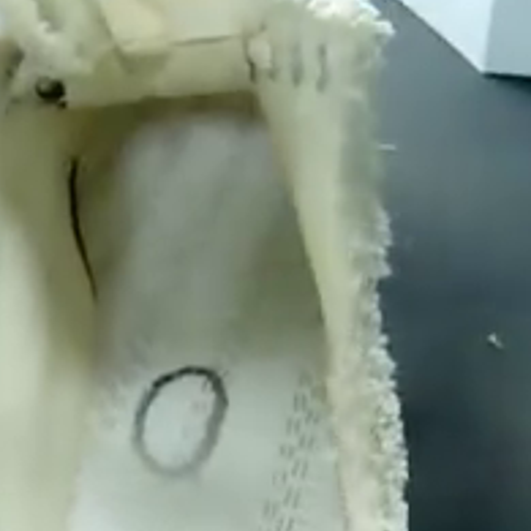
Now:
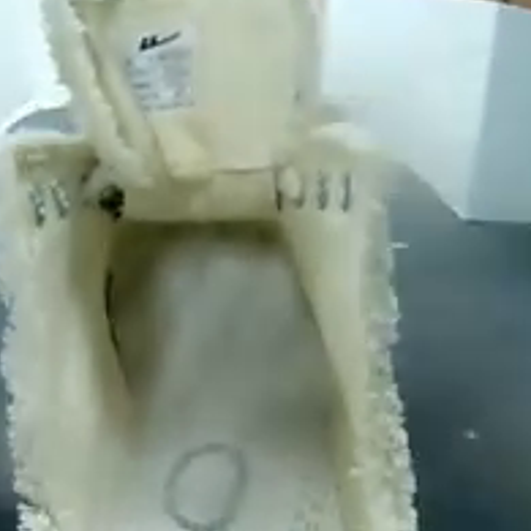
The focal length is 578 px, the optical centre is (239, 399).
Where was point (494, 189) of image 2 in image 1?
[514, 39]
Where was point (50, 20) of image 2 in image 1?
out of view
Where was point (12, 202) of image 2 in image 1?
out of view
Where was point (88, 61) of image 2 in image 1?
out of view
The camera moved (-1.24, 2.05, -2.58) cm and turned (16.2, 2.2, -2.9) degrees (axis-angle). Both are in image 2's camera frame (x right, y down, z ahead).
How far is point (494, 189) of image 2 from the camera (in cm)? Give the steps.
Same point in image 1: (514, 39)
Lens distortion: too large to triangulate
Depth by eye ~ 32.3 cm
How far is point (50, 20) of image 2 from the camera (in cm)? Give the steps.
Same point in image 1: out of view, so can't triangulate
Depth by eye ~ 13.3 cm
